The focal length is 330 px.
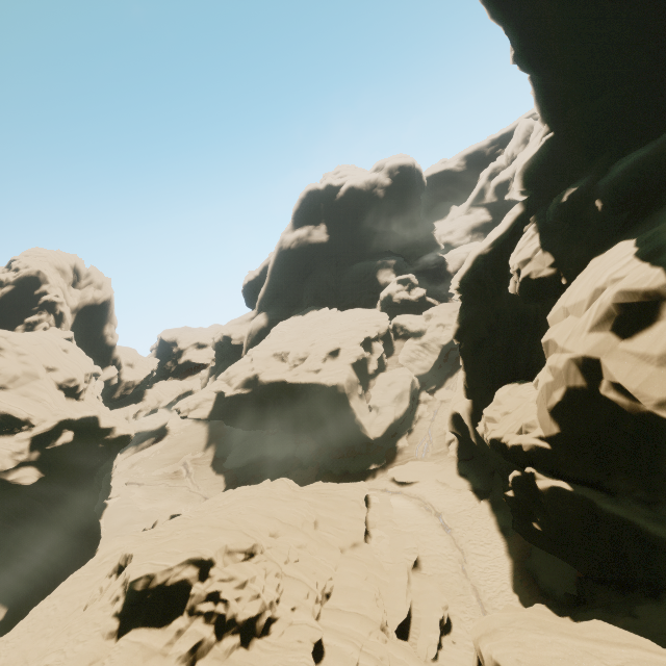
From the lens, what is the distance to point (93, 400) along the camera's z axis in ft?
172

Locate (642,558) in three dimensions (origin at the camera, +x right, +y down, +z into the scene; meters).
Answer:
(11.43, 8.32, 12.30)

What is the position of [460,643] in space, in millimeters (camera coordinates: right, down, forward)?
(7267, 17709, 18984)

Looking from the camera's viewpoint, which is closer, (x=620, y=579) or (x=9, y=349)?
(x=620, y=579)

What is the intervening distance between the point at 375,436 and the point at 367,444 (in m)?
2.26

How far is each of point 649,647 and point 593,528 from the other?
6.13 metres

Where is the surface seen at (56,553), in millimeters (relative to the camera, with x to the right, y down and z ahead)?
(-30906, 24620, 37250)

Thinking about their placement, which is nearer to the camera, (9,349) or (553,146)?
(553,146)

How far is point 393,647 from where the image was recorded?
1770 centimetres

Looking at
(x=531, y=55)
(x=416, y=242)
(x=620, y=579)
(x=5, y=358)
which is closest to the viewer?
(x=620, y=579)

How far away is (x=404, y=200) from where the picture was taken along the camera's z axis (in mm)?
79875

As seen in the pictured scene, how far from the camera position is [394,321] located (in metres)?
55.7

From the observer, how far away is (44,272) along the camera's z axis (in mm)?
64688

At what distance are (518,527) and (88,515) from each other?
4858cm

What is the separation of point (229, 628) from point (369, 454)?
88.6ft

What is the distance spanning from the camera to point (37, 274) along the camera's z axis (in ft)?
209

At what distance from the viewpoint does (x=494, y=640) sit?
8.62 metres

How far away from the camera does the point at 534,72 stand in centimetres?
1938

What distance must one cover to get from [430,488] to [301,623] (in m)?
19.3

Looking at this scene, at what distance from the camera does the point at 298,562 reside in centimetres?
1980

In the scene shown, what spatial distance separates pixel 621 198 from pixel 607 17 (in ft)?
29.0

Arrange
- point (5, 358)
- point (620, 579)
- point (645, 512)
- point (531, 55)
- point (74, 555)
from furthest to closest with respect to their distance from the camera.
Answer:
1. point (5, 358)
2. point (74, 555)
3. point (531, 55)
4. point (620, 579)
5. point (645, 512)

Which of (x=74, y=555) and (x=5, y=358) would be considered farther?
(x=5, y=358)
